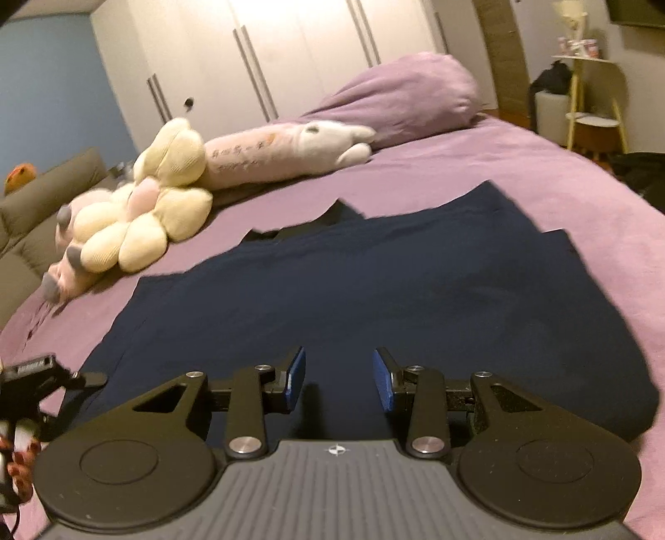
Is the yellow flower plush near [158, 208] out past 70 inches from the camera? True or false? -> false
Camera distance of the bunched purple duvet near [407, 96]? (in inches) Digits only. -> 27.8
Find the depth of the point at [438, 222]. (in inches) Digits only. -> 12.1
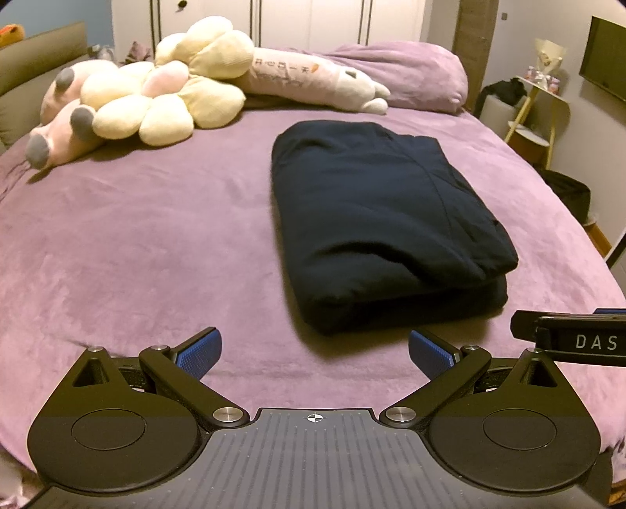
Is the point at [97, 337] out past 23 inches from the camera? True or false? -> false
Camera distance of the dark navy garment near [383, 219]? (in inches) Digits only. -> 10.4
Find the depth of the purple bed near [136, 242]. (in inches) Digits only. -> 14.8
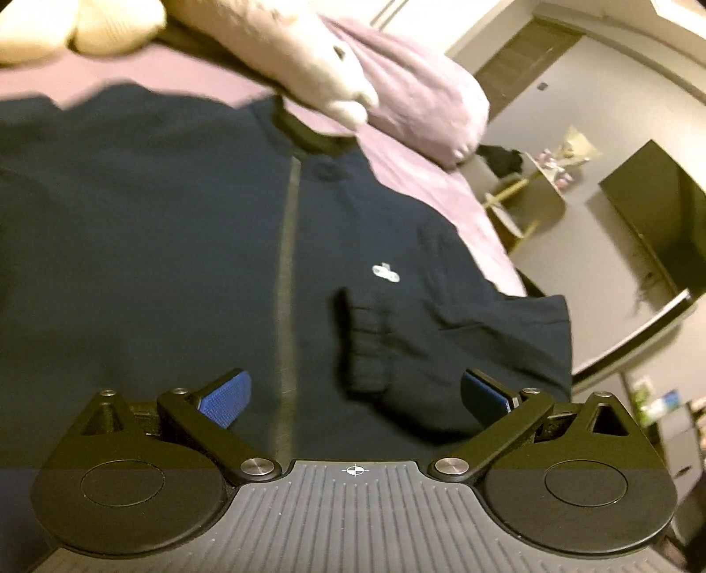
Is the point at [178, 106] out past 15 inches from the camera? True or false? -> false
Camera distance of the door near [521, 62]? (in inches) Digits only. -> 97.1
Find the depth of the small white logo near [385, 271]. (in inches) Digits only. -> 12.8
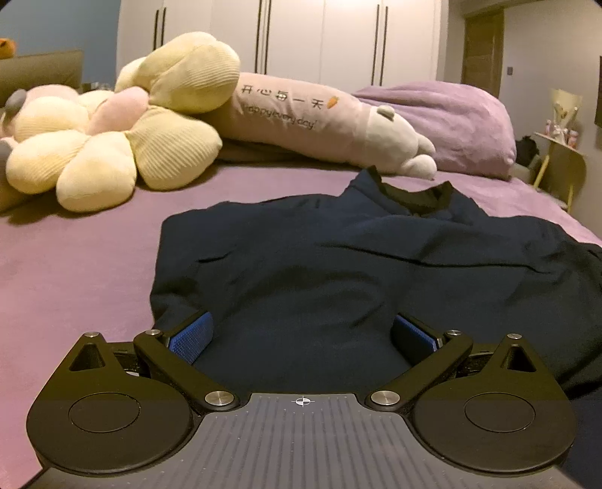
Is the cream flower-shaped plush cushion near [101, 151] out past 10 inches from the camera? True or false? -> true
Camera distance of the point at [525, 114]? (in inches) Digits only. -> 70.1
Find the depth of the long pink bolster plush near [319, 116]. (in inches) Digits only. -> 18.3
